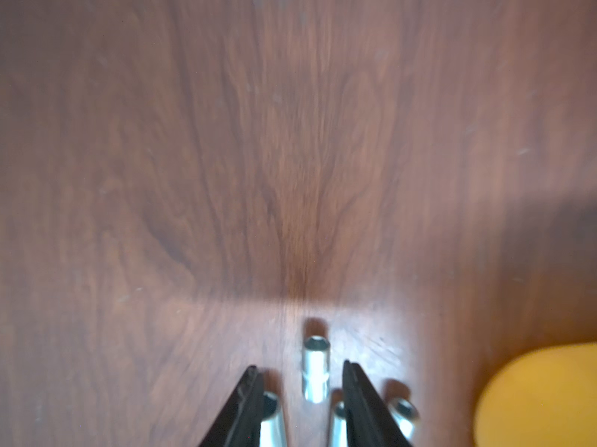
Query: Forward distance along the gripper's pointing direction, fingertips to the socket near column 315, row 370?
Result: To be level with the socket near column 315, row 370, the gripper must still advance 0.020 meters.
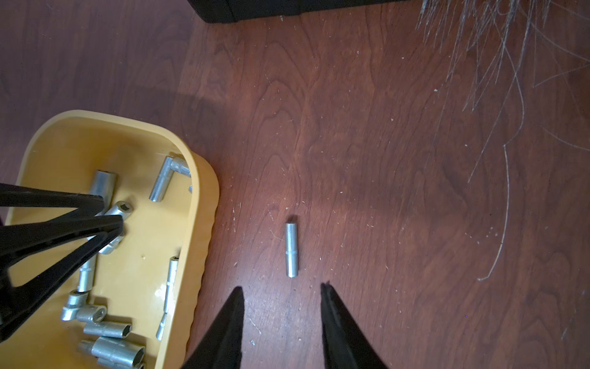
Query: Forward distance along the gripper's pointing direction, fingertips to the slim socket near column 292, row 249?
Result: To be level with the slim socket near column 292, row 249, the gripper must still advance 0.084 meters.
